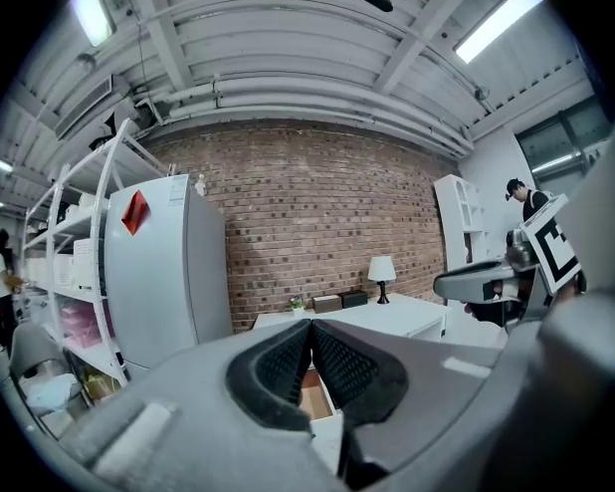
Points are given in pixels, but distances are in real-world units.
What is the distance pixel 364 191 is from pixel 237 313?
4.937 ft

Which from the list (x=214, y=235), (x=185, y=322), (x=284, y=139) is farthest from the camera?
(x=284, y=139)

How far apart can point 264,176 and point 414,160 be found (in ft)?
5.941

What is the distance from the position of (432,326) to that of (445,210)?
1419mm

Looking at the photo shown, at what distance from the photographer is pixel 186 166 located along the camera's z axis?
41.63 inches

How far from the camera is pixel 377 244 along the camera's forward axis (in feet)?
4.243

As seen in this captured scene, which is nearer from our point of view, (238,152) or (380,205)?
(238,152)

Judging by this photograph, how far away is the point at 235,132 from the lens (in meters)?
1.158

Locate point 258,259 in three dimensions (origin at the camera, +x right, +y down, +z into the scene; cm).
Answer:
(-37.0, 10.0, 110.4)

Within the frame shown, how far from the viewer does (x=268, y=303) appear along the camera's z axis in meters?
1.086

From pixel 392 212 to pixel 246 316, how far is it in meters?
1.601

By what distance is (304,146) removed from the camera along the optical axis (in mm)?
1255

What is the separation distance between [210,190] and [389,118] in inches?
75.35

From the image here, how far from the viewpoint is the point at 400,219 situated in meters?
1.372

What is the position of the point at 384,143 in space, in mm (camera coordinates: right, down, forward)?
(886, -1191, 1446)

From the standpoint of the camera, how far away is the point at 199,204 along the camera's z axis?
63.1cm

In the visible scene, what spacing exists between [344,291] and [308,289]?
0.304 meters

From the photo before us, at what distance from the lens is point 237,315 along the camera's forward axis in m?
1.034

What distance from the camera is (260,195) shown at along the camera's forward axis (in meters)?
1.148

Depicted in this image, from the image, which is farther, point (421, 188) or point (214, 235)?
point (421, 188)

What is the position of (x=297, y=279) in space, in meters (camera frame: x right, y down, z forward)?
(-0.081, 0.256, 1.141)

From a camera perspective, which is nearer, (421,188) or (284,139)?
(284,139)

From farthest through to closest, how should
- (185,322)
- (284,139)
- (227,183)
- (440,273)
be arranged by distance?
1. (440,273)
2. (284,139)
3. (227,183)
4. (185,322)
